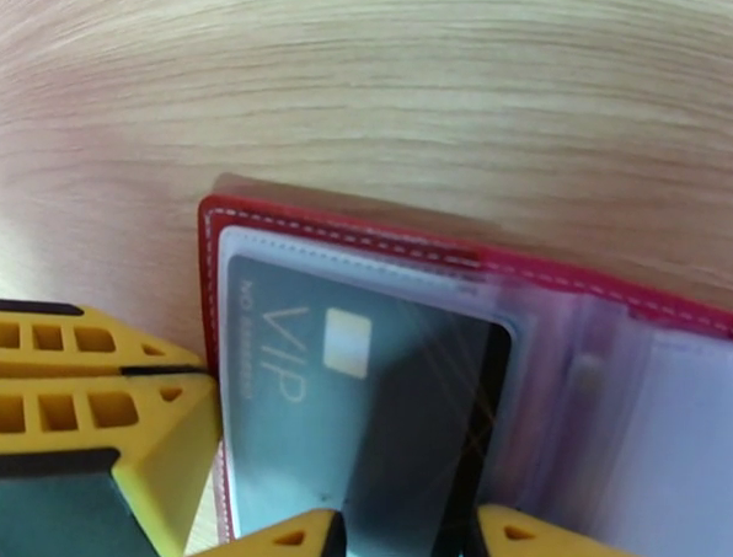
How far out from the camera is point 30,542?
0.219 ft

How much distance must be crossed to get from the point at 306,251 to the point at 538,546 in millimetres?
62

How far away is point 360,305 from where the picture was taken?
8.4 cm

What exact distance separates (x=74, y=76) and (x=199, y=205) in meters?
0.07

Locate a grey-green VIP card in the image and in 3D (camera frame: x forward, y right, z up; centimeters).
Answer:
(295,379), at (9.4, -1.3, -1.8)

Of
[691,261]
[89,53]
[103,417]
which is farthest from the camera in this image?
[89,53]

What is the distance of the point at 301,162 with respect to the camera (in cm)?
9.3

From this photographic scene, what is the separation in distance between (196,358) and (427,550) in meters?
0.07

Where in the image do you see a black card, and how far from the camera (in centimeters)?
(428,440), 8.4 centimeters

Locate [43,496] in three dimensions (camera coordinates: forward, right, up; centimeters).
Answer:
(6.6, -5.4, -3.6)

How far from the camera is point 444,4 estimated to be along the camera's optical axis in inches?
2.93

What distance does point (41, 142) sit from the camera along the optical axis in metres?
0.14

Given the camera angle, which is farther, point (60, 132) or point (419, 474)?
point (60, 132)

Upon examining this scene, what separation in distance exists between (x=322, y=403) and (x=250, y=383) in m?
0.02

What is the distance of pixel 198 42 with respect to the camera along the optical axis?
98mm

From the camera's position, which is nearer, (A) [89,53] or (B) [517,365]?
(B) [517,365]

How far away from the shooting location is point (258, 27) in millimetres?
90

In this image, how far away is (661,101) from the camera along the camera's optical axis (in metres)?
0.06

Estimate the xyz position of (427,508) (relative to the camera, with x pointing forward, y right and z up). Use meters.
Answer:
(0.087, 0.011, -0.042)
